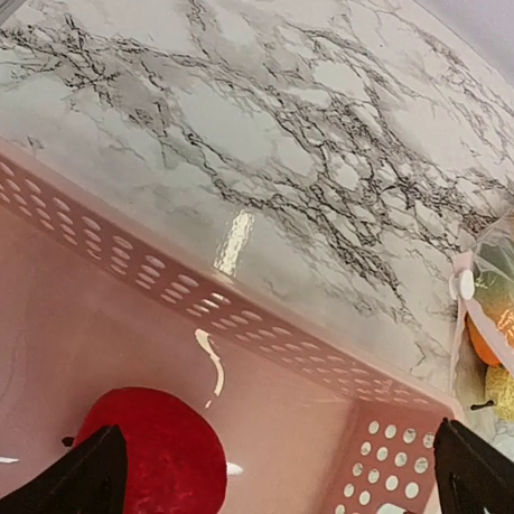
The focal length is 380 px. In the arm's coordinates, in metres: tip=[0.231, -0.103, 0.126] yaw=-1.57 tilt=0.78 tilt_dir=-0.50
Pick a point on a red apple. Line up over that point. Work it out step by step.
Red apple: at (152, 452)
Where the gripper would land: (190, 396)
Error right in the picture ≈ -0.029 m
Error up in the picture ≈ -0.015 m
Picture right, in the arm's axes = (cos(yaw), sin(yaw)) = (cos(-1.57), sin(-1.57)) = (0.001, -1.000)
Picture up, in the arm's axes = (-sin(yaw), cos(yaw)) = (1.000, 0.001)
Move = error right × picture right + error up × picture up = -0.029 × (0.001, -1.000) + (-0.015) × (1.000, 0.001) = (-0.015, 0.029) m
New position = tip + move = (0.231, -0.103) + (-0.015, 0.029) = (0.216, -0.074) m
Distance to move = √((-0.015)² + 0.029²) = 0.033 m
Lined up before moving (within 0.02 m)? 0.033 ≥ 0.02, so no
